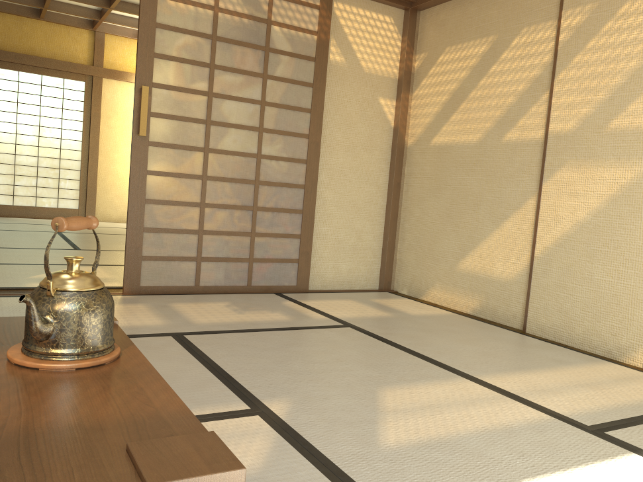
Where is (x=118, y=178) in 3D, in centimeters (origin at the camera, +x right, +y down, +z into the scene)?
(-323, -100, 935)

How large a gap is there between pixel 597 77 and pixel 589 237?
2.90 feet

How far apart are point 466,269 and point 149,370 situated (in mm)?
3187

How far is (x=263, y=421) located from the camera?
1843 millimetres

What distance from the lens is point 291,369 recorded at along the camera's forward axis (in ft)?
7.90

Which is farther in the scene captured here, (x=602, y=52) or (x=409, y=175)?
(x=409, y=175)

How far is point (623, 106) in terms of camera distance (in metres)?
3.08

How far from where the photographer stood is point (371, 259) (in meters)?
4.72

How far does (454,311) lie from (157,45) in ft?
8.58

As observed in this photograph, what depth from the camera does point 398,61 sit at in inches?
183

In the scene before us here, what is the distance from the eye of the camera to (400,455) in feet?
5.50

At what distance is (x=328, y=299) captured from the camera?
4.10m

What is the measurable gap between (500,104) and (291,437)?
2.88m

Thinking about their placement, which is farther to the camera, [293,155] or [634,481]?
[293,155]

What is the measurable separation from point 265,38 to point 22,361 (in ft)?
10.7

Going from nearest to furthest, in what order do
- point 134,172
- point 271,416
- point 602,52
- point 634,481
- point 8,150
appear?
point 634,481 < point 271,416 < point 602,52 < point 134,172 < point 8,150

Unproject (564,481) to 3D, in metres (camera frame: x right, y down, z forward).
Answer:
(0.67, 0.66, 1.60)

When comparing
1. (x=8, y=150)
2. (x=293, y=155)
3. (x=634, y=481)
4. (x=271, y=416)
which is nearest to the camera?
(x=634, y=481)

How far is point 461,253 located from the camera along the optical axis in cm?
413

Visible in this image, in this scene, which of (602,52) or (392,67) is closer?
(602,52)

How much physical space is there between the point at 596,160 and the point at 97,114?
25.6 ft

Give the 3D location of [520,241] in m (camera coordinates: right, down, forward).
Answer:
(1.25, 0.00, 3.67)

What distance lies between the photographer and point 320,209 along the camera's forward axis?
4.44m
